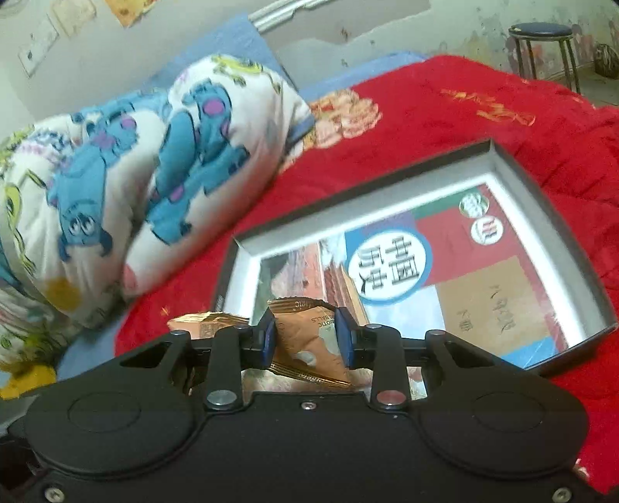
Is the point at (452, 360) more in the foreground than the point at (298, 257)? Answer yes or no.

yes

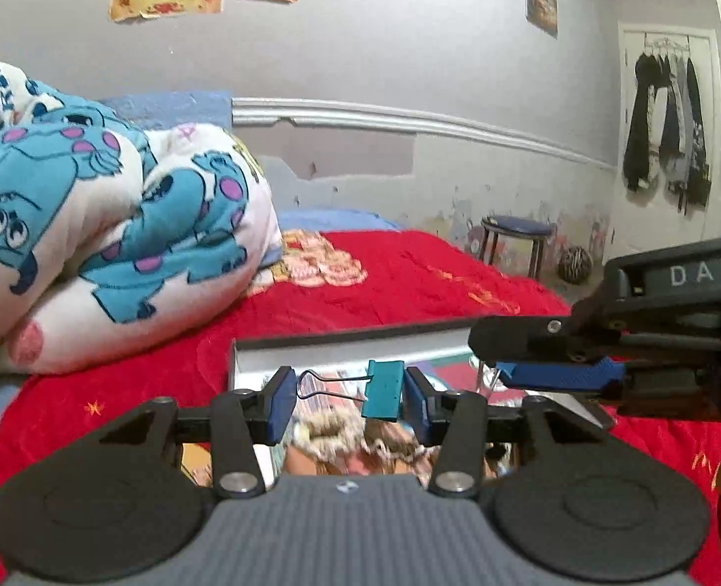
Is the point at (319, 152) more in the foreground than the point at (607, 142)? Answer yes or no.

yes

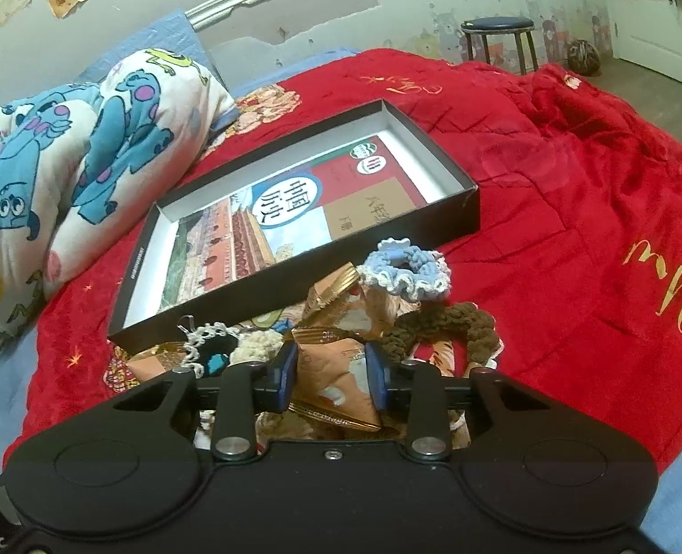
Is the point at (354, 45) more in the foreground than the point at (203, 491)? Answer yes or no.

no

